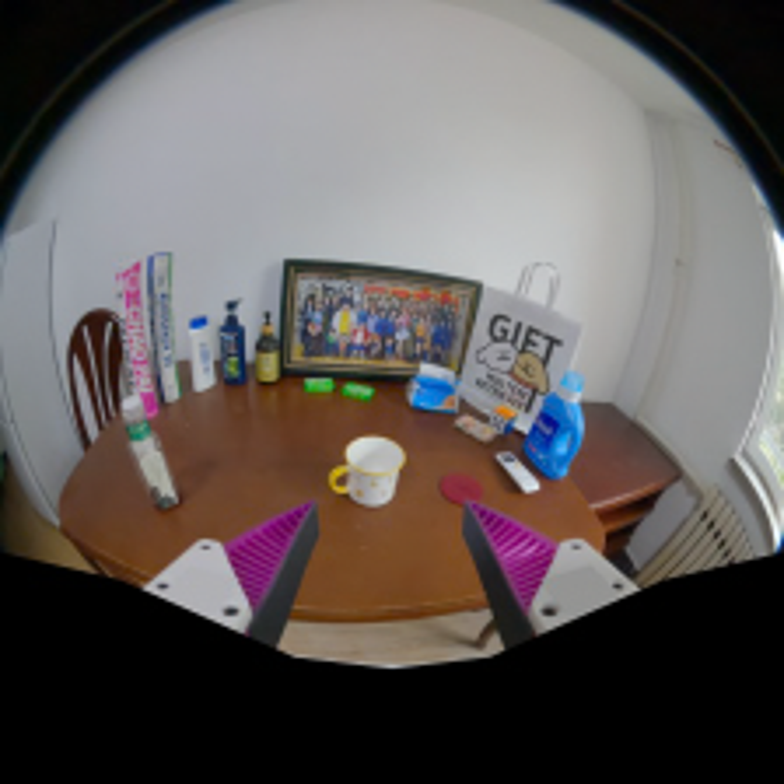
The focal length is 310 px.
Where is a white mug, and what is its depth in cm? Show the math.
Location: (365, 453)
Endpoints: (354, 500), (385, 437)
Span in pixels = sqrt((385 - 354)**2 + (500 - 437)**2) = 70 px
Physical span ~ 12.3 cm
Depth = focal length * physical span / span in pixels = 310 * 12.3 / 70 = 54.5 cm
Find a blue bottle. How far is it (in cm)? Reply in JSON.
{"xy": [554, 439], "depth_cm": 61.7}
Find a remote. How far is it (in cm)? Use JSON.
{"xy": [512, 467], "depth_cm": 62.6}
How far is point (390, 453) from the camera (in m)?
0.528
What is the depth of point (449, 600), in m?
0.357
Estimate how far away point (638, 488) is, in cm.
70.4
